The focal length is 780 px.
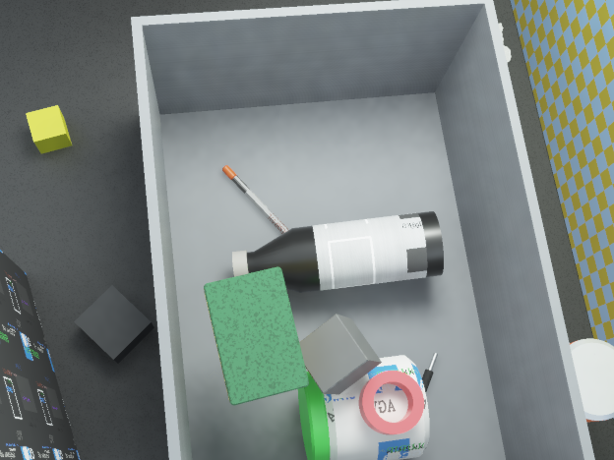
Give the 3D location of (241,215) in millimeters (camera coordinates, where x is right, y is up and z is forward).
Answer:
(-64, 14, 760)

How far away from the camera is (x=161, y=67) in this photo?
691 mm

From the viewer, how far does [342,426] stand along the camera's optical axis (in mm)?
627

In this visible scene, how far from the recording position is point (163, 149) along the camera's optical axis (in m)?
0.771

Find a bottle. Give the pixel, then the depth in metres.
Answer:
[351,253], 0.687 metres

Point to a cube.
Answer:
(337, 355)

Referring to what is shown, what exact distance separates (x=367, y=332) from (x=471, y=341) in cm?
10.1

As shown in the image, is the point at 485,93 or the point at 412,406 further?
the point at 485,93

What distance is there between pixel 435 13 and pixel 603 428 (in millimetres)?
418

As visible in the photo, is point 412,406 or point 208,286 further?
point 412,406

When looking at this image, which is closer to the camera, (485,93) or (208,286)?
(208,286)

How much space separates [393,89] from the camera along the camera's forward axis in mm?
798

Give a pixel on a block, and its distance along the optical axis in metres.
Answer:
[48,129], 0.737 metres

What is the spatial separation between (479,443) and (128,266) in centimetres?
36.7

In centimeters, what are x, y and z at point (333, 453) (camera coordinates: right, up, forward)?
(2.1, -18.3, 63.6)

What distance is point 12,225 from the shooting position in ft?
2.424

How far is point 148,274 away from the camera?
738 millimetres

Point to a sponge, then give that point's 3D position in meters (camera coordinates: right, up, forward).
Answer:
(256, 335), at (-0.037, -0.077, 0.572)

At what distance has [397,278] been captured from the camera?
705mm

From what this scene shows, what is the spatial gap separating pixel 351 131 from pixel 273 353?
30.4 centimetres

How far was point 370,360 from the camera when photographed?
0.596 meters
